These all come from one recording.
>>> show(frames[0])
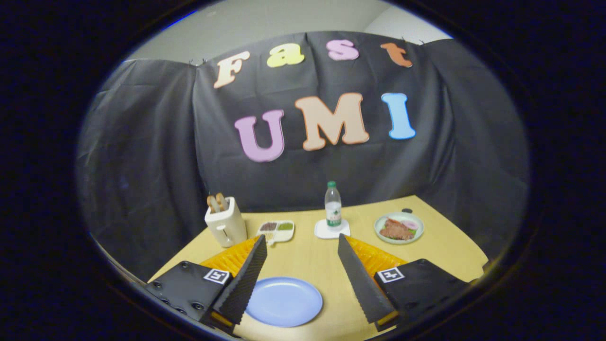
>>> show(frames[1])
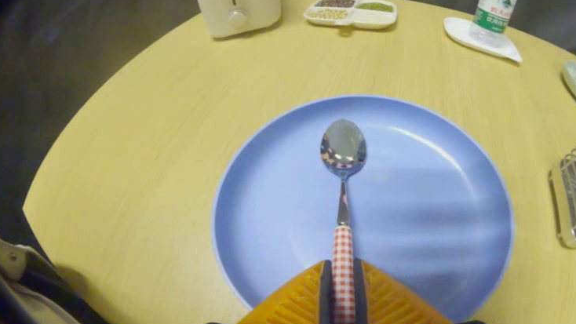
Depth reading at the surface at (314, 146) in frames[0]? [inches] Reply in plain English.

Around 29.8 inches.

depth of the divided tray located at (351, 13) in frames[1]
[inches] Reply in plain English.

Maybe 14.1 inches.

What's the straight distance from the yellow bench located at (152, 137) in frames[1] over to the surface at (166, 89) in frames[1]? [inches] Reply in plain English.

Straight line: 4.1 inches.

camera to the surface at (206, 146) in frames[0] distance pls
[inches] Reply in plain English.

Estimated at 31.5 inches.

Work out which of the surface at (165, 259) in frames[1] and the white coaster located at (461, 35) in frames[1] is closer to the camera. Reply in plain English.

That's the surface at (165, 259) in frames[1].

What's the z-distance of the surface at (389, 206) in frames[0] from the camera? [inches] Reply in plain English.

Close to 26.9 inches.

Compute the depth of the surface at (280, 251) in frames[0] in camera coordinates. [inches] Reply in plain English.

Depth: 19.3 inches.

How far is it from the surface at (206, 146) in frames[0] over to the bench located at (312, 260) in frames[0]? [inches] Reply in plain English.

About 35.6 inches apart.

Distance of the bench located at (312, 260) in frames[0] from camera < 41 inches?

yes

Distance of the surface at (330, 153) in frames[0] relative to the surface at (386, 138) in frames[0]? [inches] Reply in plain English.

Somewhere around 12.4 inches.

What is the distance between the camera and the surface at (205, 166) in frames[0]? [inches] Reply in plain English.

Its depth is about 32.9 inches.

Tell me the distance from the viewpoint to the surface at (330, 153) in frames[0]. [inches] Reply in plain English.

29.9 inches or so.

